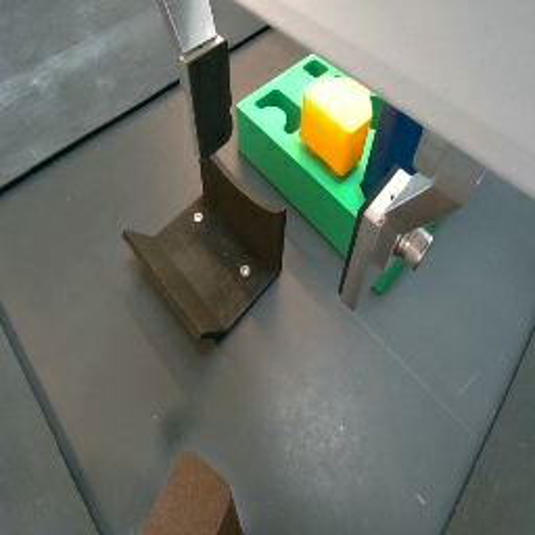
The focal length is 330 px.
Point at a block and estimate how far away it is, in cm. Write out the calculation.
Pixel: (337, 111)
Edges: (302, 122), (367, 130)
Apparent size = √((367 - 302)² + (130 - 122)²) = 65 px
Actual size ≈ 6.5 cm
Depth = focal length × actual size / apparent size = 330 × 6.5 / 65 = 33.0 cm
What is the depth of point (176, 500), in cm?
11.7
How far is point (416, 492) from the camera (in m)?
0.255
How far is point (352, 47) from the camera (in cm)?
7.9
